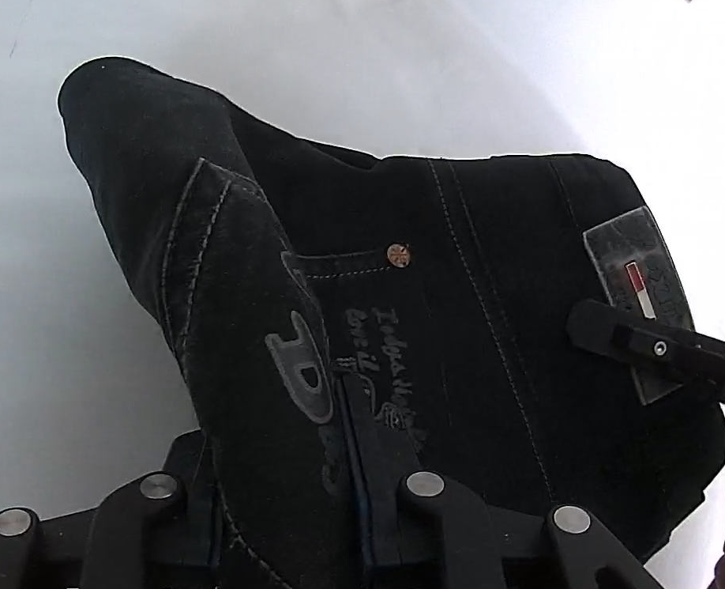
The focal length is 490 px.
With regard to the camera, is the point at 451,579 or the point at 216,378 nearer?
the point at 451,579

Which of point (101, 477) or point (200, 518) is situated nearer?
point (200, 518)

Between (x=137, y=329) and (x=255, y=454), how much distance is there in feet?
0.689

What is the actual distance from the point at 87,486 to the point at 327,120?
38.5 cm

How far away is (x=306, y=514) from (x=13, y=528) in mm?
51

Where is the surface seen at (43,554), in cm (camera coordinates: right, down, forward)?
(-5.0, 4.4, 5.8)

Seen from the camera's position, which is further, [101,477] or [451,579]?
[101,477]

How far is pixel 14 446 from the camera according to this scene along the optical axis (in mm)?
191

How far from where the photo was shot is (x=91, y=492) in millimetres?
198

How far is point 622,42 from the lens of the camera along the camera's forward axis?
1594 mm

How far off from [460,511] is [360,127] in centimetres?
45.0

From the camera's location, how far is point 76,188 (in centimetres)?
29.2

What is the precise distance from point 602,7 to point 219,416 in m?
2.258

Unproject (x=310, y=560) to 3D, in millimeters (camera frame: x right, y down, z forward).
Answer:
(-8, 46, 74)

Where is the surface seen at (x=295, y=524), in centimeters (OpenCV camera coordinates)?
(-1.1, 4.0, 7.7)

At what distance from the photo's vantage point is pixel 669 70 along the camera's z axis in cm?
143.5

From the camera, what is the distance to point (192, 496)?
7.8 cm

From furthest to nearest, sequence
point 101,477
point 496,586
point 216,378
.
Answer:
1. point 101,477
2. point 216,378
3. point 496,586

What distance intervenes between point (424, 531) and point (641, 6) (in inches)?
85.18

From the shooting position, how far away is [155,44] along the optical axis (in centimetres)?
41.9

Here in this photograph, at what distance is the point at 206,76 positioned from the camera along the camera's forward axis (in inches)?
16.52

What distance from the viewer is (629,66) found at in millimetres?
1588

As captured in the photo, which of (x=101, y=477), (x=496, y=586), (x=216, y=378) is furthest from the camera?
(x=101, y=477)
